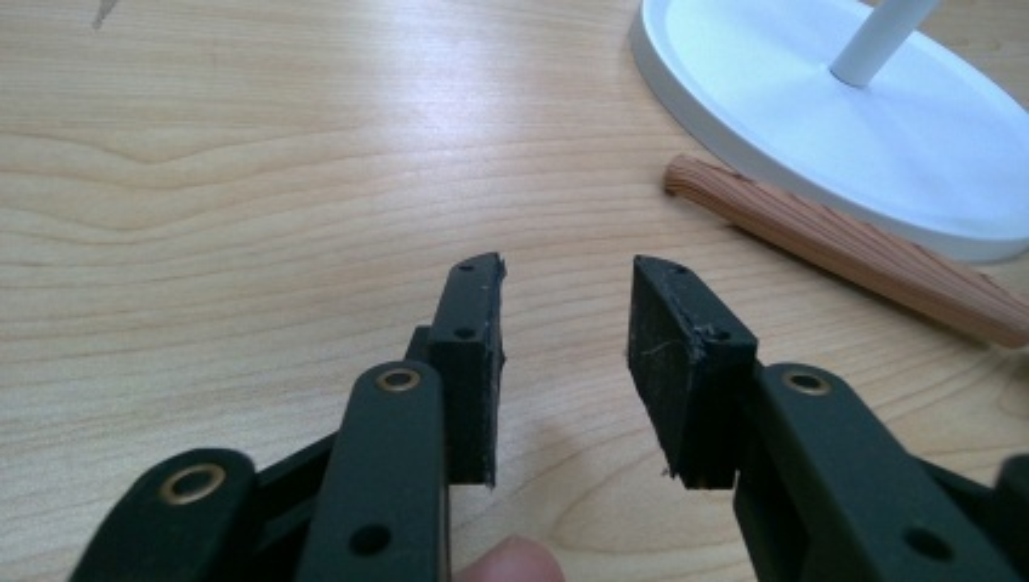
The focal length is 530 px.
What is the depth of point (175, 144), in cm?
15.0
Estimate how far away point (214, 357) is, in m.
0.116
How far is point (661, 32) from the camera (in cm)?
23.1
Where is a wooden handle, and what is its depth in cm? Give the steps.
Pixel: (899, 270)
Endpoints: (838, 275), (861, 224)
Apparent size = sqrt((861 - 838)^2 + (275 - 224)^2) = 56 px
True size: about 1.8 cm
Depth = focal length * true size / apparent size = 530 * 1.8 / 56 = 17.0 cm
